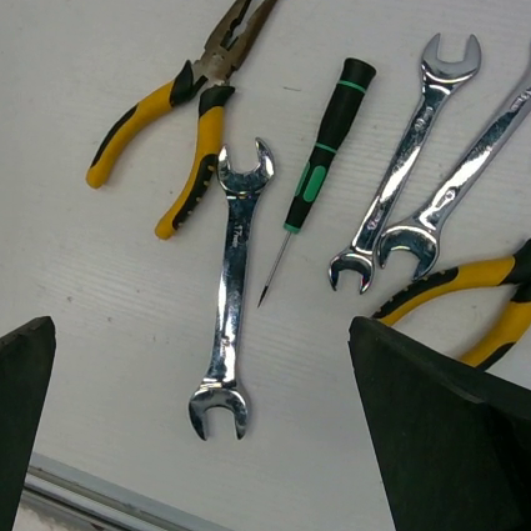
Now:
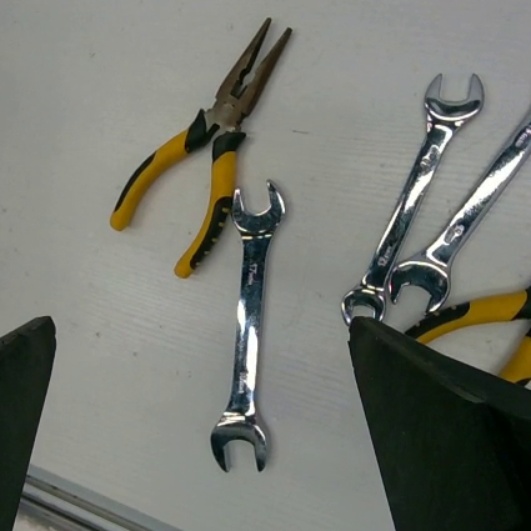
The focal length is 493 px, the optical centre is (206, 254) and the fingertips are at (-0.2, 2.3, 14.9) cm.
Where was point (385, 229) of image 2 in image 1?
[376, 192]
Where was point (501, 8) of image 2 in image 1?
out of view
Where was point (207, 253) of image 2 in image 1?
[191, 213]
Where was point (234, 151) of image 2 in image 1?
[221, 107]
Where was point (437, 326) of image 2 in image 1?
[425, 291]
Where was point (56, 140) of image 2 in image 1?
[27, 89]
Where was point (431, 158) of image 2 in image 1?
[425, 120]
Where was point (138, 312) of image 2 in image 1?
[113, 276]
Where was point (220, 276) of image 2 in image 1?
[203, 238]
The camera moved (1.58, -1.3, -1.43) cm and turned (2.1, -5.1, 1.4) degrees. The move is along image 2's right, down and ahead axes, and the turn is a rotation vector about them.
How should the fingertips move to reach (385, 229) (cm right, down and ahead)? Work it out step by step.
Match in image 1: (376, 192)
Lens distortion: small
With the camera's turn undone = (376, 192) rotated by (-2.1, 5.1, -1.4) degrees = (425, 204)
Disparity in x = 425 - 385 = 40 px
Pixels from centre = 425 - 206 = 219 px
Depth = (focal length * move right - pixels from centre * move ahead) / disparity = (493 * 1.58 - 219 * (-1.43)) / 40 = (778.94 - (-313.17)) / 40 = 1092.11 / 40 = 27.3 cm
Right of the camera = (x - centre x) * depth / focal length = (385 - 206) * 27.3 / 493 = 9.9 cm
Down from the camera = (y - centre y) * depth / focal length = (229 - 254) * 27.3 / 493 = -1.4 cm
Offset = (right, down, depth) - fingertips = (9.9, -1.4, 27.3) - (-0.2, 2.3, 14.9) = (10.1, -3.7, 12.4) cm
Between the fingers? no
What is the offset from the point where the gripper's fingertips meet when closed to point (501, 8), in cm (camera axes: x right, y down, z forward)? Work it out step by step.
Match in image 1: out of view, so can't triangulate
Depth: about 25.5 cm
Right of the camera: about 15.5 cm
Down from the camera: about -12.9 cm
Offset = (right, down, depth) - fingertips = (15.5, -12.9, 25.5) - (-0.2, 2.3, 14.9) = (15.7, -15.2, 10.6) cm
Between the fingers? no
